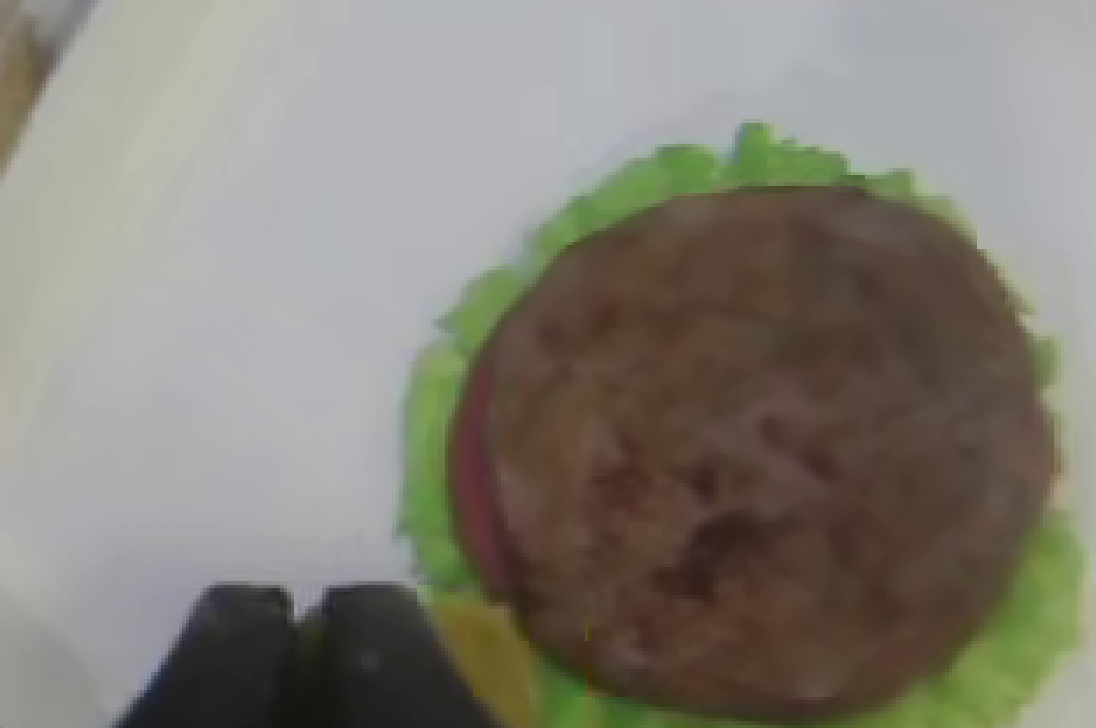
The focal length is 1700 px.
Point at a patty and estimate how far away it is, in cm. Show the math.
Position in the image: (761, 460)
Opposite edges: (449, 455), (1055, 455)
Size in pixels = 1055 - 449 = 606 px
Real size ≈ 9.9 cm
Distance from the camera = focal length · real size / size in pixels = 1700 · 9.9 / 606 = 27.8 cm
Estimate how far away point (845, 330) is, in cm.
27.1
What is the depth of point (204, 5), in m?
0.399
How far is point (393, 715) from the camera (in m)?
0.096
